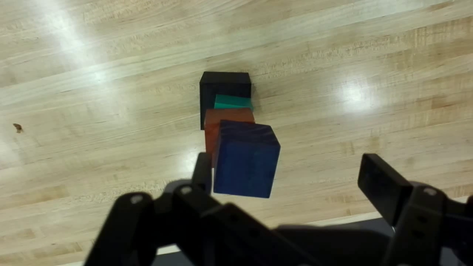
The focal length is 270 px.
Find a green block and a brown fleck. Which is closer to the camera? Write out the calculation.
Green block: at (225, 101), depth: about 32.2 cm
Brown fleck: at (17, 126), depth: about 43.5 cm
Depths: 32.2 < 43.5
Answer: green block
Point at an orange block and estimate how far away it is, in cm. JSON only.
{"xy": [240, 115], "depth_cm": 28.7}
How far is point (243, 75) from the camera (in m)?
0.378
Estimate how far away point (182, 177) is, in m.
0.477
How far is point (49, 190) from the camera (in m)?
0.487
